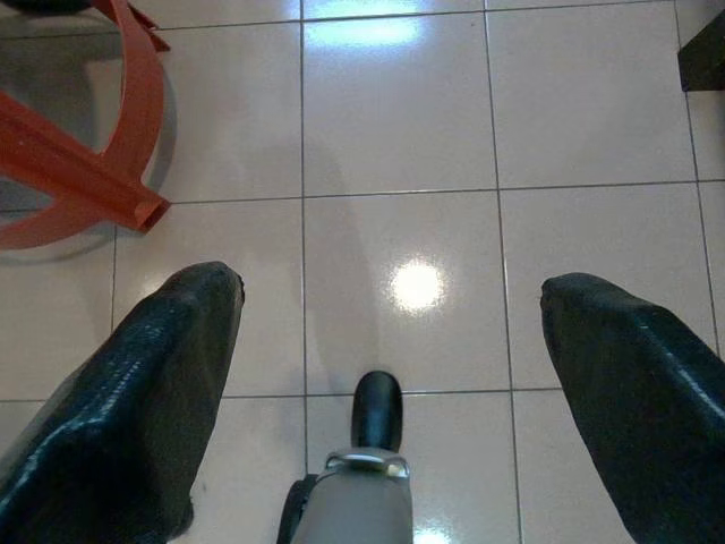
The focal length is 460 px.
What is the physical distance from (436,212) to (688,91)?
1.325 feet

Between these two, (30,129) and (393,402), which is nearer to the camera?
(30,129)

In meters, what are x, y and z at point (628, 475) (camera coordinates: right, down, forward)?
(0.042, 0.033, 0.073)

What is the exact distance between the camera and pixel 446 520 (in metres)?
0.608

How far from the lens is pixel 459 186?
670 millimetres

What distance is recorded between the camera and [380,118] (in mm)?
692

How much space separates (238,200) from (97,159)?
7.52 inches

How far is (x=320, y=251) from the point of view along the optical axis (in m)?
0.675

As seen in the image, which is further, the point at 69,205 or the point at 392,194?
the point at 392,194

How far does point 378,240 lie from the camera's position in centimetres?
67.1

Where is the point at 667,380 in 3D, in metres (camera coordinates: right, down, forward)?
(0.042, 0.016, 0.062)

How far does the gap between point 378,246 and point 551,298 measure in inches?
22.60

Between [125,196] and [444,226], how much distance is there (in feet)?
1.479

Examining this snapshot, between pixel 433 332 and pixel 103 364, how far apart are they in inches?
23.97

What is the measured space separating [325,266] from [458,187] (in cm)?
22.5

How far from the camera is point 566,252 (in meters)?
0.648

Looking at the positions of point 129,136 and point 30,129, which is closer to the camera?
point 30,129

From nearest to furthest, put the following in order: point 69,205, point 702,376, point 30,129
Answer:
1. point 702,376
2. point 30,129
3. point 69,205

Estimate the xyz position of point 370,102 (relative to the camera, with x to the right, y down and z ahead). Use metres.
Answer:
(0.012, -0.248, 0.696)

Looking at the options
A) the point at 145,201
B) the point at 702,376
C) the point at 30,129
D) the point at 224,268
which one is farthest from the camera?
the point at 145,201

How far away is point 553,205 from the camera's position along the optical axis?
25.90 inches

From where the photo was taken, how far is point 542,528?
60.2cm

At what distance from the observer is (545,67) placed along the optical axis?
684 mm
